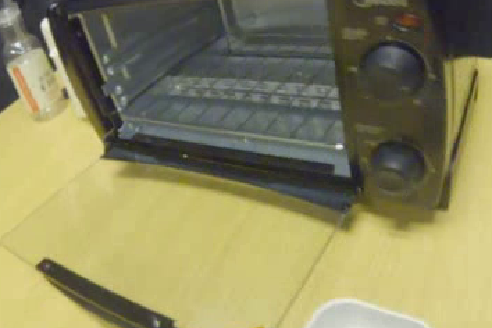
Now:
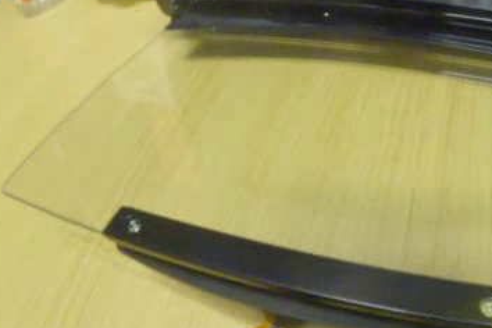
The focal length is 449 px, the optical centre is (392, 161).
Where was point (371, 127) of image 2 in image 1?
[188, 232]
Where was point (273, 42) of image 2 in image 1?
[166, 167]
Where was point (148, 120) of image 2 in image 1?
[86, 214]
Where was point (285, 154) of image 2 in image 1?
[141, 244]
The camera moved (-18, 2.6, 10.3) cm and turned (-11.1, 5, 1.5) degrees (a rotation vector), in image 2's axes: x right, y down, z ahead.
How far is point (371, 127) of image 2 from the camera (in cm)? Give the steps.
Same point in image 1: (188, 232)
Lens distortion: too large to triangulate
Depth by eye: about 21.6 cm
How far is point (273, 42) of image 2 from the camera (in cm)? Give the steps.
Same point in image 1: (166, 167)
Lens distortion: too large to triangulate
Depth by eye: about 27.2 cm
